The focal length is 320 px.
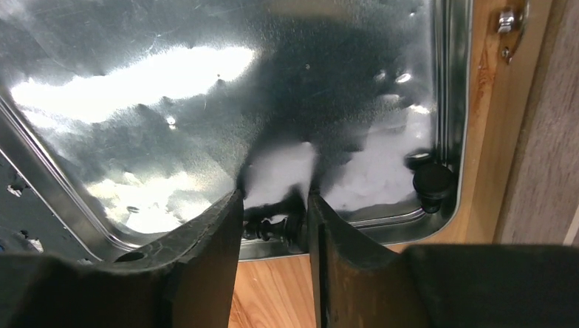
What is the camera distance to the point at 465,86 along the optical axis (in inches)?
4.13

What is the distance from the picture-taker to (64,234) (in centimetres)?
18.4

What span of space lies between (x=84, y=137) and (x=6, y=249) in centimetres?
12.3

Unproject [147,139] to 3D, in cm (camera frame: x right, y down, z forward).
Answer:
(-6.1, -1.1, 13.5)

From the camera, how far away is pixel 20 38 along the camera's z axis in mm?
115

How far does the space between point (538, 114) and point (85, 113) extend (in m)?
0.164

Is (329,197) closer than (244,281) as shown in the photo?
Yes

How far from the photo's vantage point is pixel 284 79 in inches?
4.49

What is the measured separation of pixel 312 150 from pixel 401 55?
48mm

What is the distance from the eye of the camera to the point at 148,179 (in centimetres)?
14.8

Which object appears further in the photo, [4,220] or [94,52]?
[4,220]

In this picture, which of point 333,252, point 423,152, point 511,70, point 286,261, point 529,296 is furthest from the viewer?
point 286,261

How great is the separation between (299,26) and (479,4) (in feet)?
0.188

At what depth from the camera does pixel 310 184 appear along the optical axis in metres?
0.139

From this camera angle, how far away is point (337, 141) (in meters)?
0.126

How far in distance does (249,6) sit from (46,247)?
19.3 cm

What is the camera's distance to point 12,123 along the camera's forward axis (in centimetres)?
13.8

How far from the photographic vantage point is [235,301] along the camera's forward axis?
0.675 ft

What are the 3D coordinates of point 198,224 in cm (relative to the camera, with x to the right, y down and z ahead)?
(-3.0, 1.9, 10.3)

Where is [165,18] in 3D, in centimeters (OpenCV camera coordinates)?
(-4.2, -4.9, 10.6)

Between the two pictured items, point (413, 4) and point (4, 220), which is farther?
point (4, 220)

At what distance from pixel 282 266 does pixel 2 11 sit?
0.544 feet

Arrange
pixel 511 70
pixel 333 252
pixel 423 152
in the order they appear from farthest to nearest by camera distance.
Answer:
pixel 423 152
pixel 511 70
pixel 333 252
